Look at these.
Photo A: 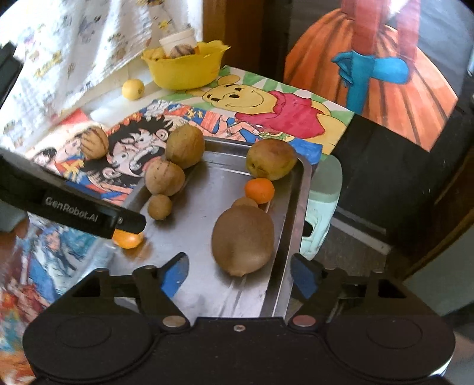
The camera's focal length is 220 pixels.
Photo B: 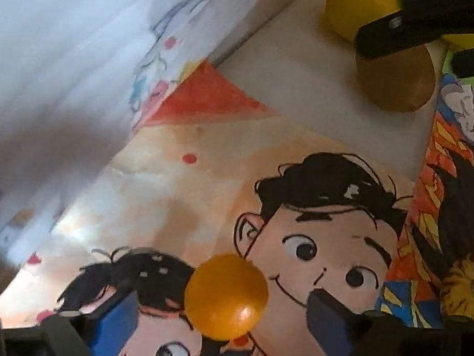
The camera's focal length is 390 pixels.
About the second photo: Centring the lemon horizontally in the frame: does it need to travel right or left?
left
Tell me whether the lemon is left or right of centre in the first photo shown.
left
